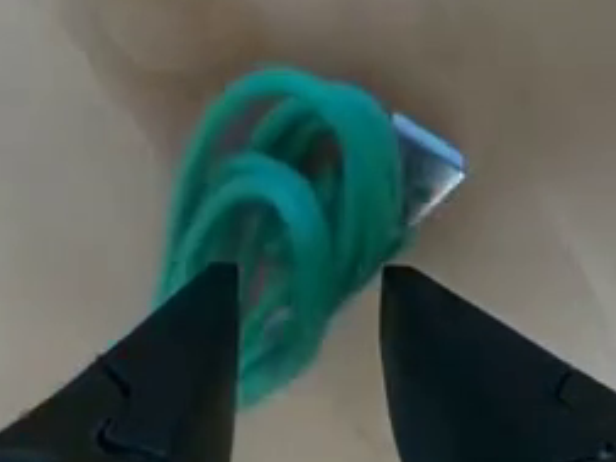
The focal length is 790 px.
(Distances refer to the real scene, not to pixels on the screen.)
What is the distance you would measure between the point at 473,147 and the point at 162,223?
0.159ft

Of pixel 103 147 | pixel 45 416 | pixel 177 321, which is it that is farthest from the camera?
pixel 103 147

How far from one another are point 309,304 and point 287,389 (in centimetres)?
3.2

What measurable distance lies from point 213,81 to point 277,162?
0.014 m

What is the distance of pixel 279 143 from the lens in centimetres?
10.7

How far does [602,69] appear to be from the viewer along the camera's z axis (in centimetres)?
9.8

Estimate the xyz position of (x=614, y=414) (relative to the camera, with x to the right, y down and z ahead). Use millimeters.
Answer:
(25, 15, 70)

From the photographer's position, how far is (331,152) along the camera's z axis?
106 millimetres

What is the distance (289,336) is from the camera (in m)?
0.116

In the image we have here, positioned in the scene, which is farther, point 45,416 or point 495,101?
point 495,101

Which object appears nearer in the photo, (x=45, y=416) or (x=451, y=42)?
(x=45, y=416)

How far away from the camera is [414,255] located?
0.118 meters

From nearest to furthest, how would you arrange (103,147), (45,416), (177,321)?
(45,416)
(177,321)
(103,147)

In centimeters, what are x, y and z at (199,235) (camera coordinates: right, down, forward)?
(-1.6, 0.1, 11.4)

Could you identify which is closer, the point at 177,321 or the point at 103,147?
the point at 177,321

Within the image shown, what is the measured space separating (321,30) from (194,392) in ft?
0.168

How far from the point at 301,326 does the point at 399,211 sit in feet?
0.071

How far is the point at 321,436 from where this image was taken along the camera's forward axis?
0.144 metres

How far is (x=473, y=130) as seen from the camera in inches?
4.14

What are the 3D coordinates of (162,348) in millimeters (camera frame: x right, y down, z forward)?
(-15, 12, 79)

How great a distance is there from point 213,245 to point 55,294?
1.51 inches

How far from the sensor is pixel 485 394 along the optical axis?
0.073 meters

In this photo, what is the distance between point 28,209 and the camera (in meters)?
0.126
